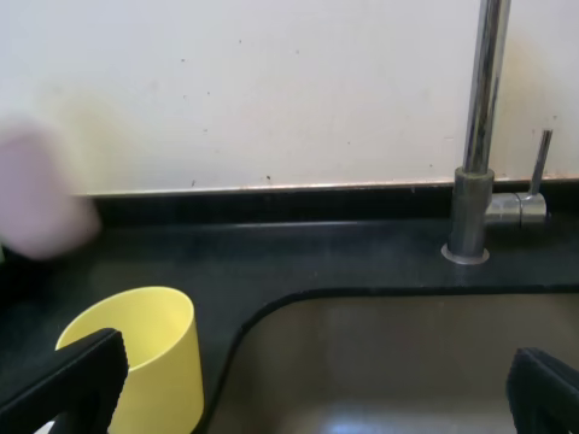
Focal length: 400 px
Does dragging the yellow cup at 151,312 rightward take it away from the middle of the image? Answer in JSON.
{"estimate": "no"}

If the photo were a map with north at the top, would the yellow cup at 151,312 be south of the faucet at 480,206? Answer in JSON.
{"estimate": "yes"}

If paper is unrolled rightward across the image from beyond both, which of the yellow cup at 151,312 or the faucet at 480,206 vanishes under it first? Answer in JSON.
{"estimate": "the yellow cup"}

